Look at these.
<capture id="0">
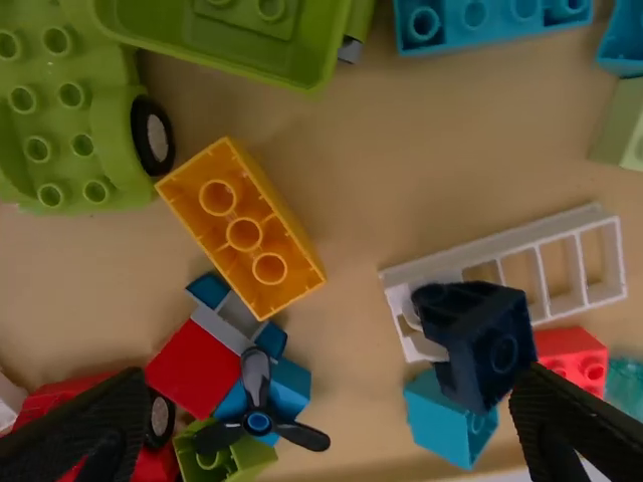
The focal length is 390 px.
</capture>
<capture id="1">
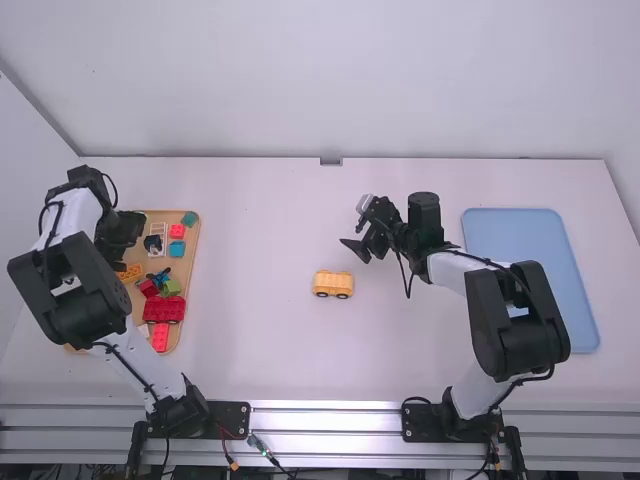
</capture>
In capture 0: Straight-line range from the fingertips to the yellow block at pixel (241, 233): 7.6 cm.
